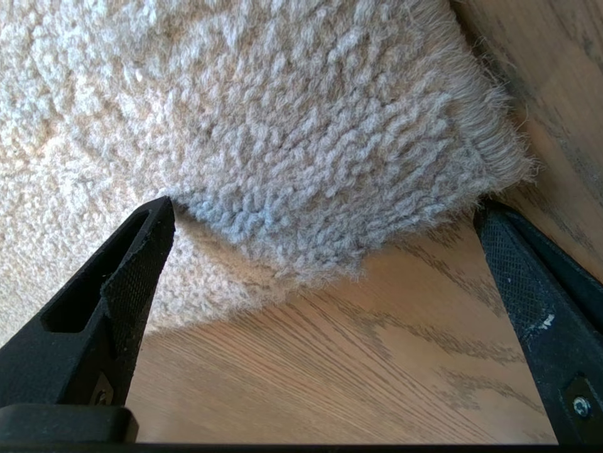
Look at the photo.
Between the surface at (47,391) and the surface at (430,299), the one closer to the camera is the surface at (47,391).
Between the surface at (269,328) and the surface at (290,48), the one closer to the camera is the surface at (290,48).
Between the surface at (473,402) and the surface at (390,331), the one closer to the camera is the surface at (390,331).
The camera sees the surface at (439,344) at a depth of 200mm.
